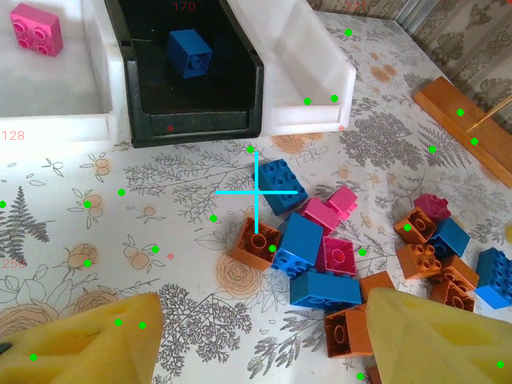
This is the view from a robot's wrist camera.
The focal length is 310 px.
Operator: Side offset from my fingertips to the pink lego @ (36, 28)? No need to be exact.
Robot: Probably 199 mm to the left.
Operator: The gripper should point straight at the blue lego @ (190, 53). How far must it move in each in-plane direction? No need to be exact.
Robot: I'd say 75 mm to the left and 61 mm up.
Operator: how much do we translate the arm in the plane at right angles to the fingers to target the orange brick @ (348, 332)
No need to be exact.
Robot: 64 mm to the right and 122 mm down, roughly.
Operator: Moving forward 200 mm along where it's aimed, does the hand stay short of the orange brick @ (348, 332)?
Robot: no
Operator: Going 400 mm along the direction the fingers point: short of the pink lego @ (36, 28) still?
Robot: no
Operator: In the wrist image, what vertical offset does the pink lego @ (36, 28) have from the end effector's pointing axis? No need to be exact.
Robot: 83 mm up.
